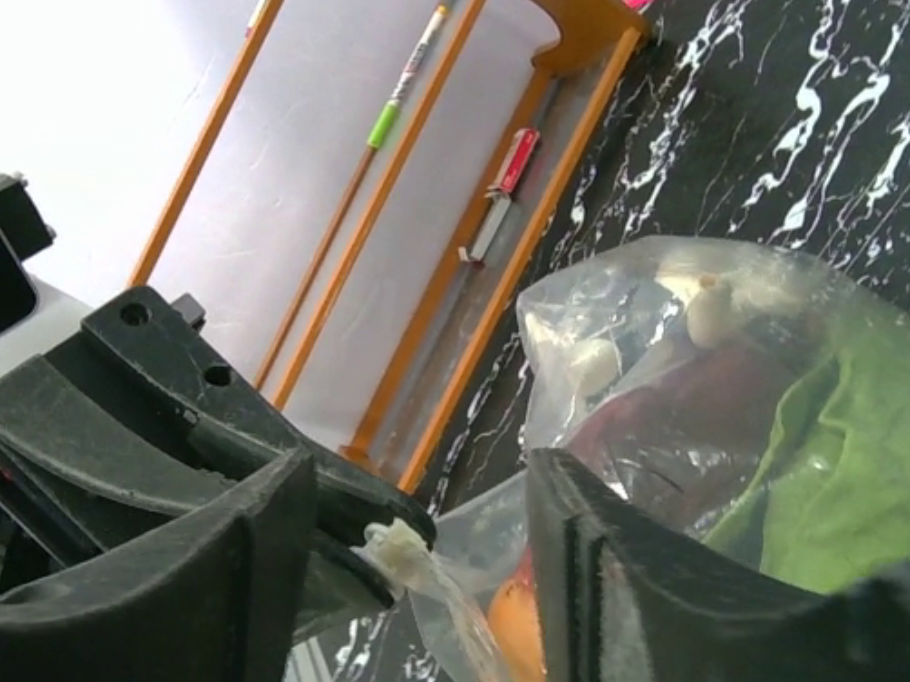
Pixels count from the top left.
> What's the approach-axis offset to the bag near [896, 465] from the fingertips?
About 3.8cm, forward only.
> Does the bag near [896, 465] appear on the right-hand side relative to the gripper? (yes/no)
yes
